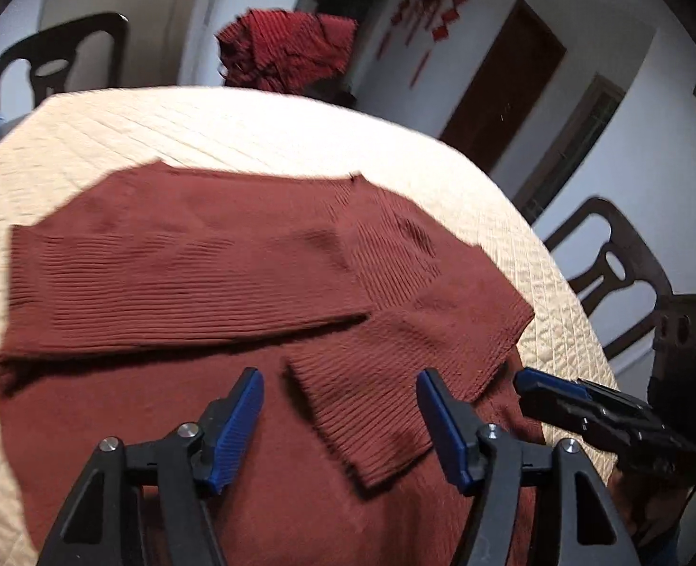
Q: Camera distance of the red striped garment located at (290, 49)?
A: About 29 inches from the camera.
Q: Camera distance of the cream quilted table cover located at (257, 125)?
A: About 13 inches from the camera.
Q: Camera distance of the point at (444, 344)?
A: About 7 inches from the camera.
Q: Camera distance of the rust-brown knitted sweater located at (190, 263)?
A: About 6 inches from the camera.
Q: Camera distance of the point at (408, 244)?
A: About 10 inches from the camera.
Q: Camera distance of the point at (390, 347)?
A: About 6 inches from the camera.
